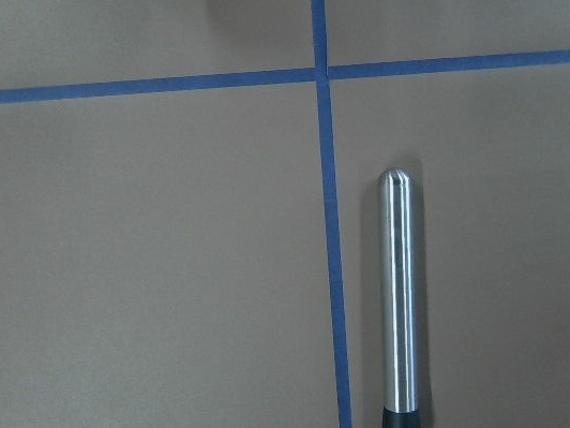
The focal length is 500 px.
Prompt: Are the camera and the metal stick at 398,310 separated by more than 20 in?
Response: No.

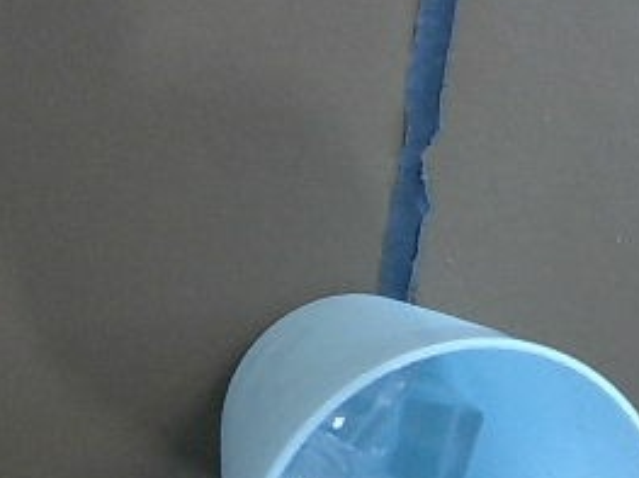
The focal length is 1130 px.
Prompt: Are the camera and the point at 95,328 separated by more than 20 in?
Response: No.

